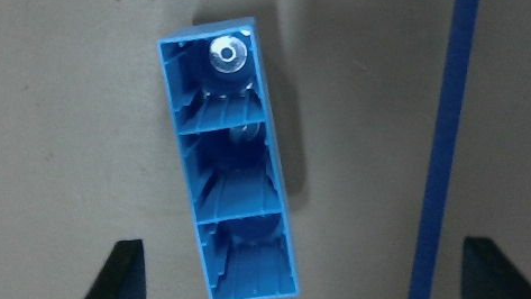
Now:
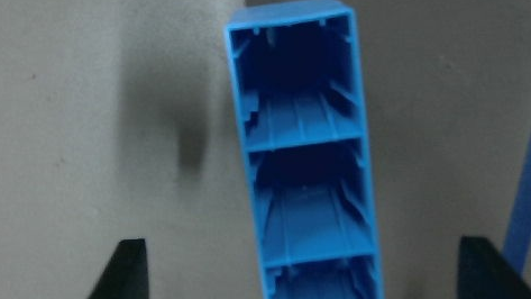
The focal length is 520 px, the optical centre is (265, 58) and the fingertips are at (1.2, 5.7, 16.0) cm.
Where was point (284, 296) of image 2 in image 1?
[224, 255]
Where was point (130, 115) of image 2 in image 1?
[104, 115]
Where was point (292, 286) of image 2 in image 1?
[233, 248]
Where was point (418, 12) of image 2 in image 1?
[333, 27]
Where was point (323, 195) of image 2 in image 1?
[253, 172]
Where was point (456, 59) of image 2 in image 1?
[367, 63]
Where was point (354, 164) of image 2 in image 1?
[264, 144]
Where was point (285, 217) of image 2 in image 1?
[221, 189]
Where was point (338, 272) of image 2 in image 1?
[274, 239]
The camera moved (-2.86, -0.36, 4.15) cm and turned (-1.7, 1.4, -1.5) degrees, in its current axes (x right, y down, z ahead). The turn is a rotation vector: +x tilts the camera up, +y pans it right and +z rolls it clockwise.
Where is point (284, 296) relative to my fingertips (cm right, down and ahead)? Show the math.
Same point in image 1: (224, 255)
Lens distortion: small
Without the rotation = (224, 255) rotated by (1.7, -1.4, 1.5) degrees = (207, 237)
Shift in x = 207 - 284 = -77 px
Pixels from centre = 207 - 265 = -58 px
Depth = (focal length * move right - pixels from centre * move ahead) / shift = (520 * (-2.86) - (-58) * 4.15) / (-77) = (-1487.2 - (-240.7)) / (-77) = -1246.5 / (-77) = 16.2 cm
Right of the camera = (x - centre x) * depth / focal length = (284 - 265) * 16.2 / 520 = 0.6 cm
Down from the camera = (y - centre y) * depth / focal length = (296 - 58) * 16.2 / 520 = 7.4 cm
Offset = (right, down, depth) - fingertips = (0.6, 7.4, 16.2) - (1.2, 5.7, 16.0) = (-0.6, 1.7, 0.2) cm
Would the fingertips close on that exact spot? maybe
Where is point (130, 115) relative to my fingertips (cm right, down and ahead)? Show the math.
Same point in image 1: (104, 115)
Lens distortion: small
Without the rotation = (104, 115) rotated by (1.7, -1.4, 1.5) degrees = (89, 95)
Shift in x = 89 - 130 = -41 px
Pixels from centre = 89 - 265 = -176 px
Depth = (focal length * move right - pixels from centre * move ahead) / shift = (520 * (-2.86) - (-176) * 4.15) / (-41) = (-1487.2 - (-730.4)) / (-41) = -756.8 / (-41) = 18.5 cm
Right of the camera = (x - centre x) * depth / focal length = (130 - 265) * 18.5 / 520 = -4.8 cm
Down from the camera = (y - centre y) * depth / focal length = (115 - 58) * 18.5 / 520 = 2.0 cm
Offset = (right, down, depth) - fingertips = (-4.8, 2.0, 18.5) - (1.2, 5.7, 16.0) = (-6.0, -3.7, 2.5) cm
Would the fingertips close on that exact spot? no
